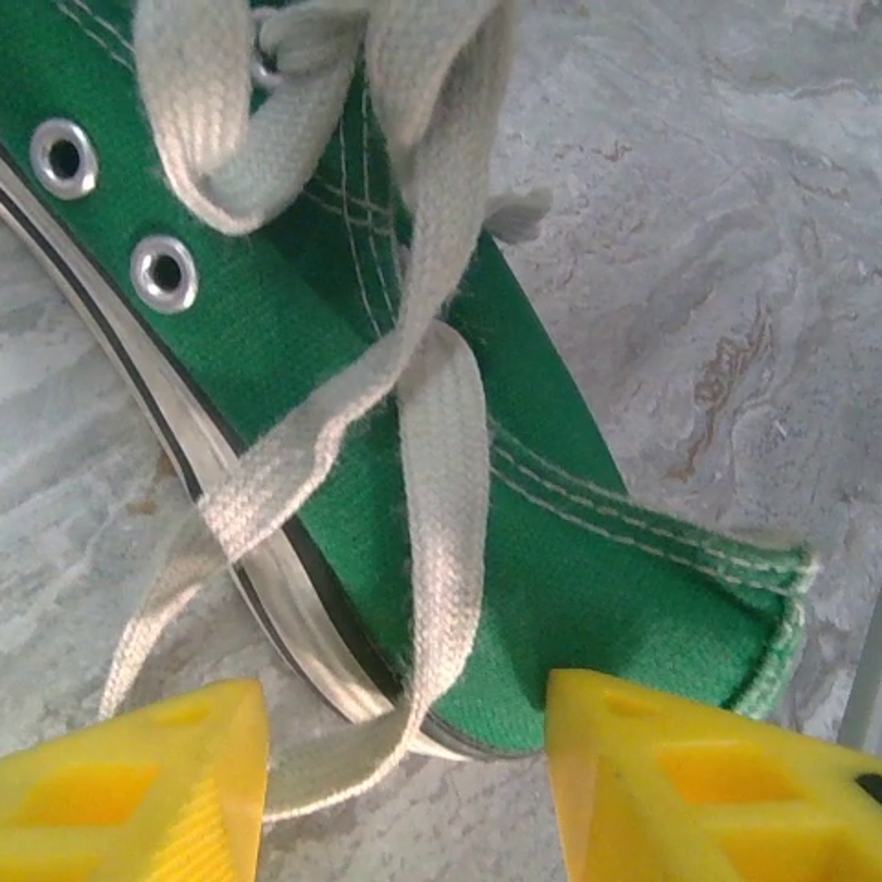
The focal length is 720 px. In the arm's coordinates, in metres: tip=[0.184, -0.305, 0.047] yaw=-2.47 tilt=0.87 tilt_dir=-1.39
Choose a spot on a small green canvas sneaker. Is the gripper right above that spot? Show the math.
Small green canvas sneaker: at (247, 188)
Spot straight below the gripper: (373, 710)
Offset right in the image ≈ -0.030 m
Offset up in the image ≈ 0.057 m
Image right, in the arm's axes = (cos(yaw), sin(yaw)) = (cos(-2.47), sin(-2.47)) = (-0.783, -0.622)
Image up, in the arm's axes = (-sin(yaw), cos(yaw)) = (0.622, -0.783)
Move = offset right × image right + offset up × image up = -0.030 × (-0.783, -0.622) + 0.057 × (0.622, -0.783) = (0.059, -0.026) m
New position = tip + move = (0.184, -0.305) + (0.059, -0.026) = (0.243, -0.331) m
Length of the move = √(0.059² + (-0.026)²) = 0.064 m
Lined up (within 0.02 m)? 0.064 ≥ 0.02, so no
